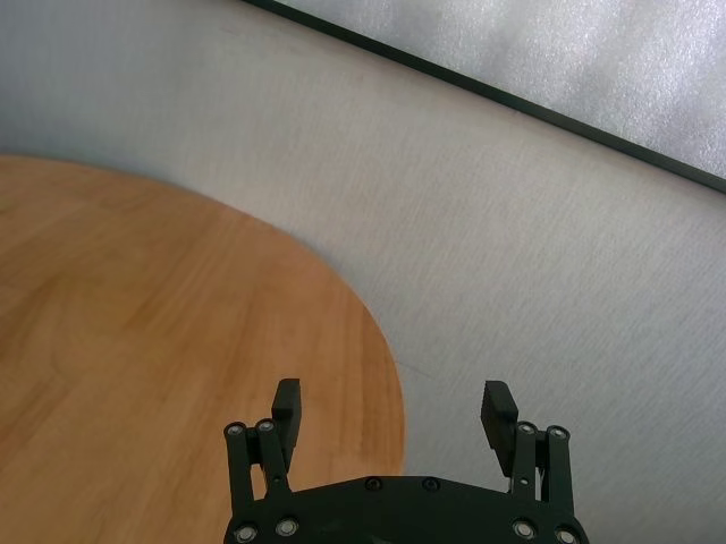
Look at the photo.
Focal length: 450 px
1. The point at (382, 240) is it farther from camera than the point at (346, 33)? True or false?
True.
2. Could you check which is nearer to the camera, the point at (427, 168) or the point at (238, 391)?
Checking the point at (427, 168) against the point at (238, 391), the one with less depth is the point at (238, 391).
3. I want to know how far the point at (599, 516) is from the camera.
The camera sees the point at (599, 516) at a depth of 63.9 centimetres.
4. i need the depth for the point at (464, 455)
Relative to the camera, the point at (464, 455) sits at a depth of 65.9 centimetres.
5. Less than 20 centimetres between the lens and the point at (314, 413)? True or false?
False.
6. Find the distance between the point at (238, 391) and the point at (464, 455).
distance from the point at (238, 391) to the point at (464, 455) is roughly 44.5 centimetres
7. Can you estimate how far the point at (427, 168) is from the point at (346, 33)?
The 3D distance between the point at (346, 33) and the point at (427, 168) comes to 16.4 centimetres.
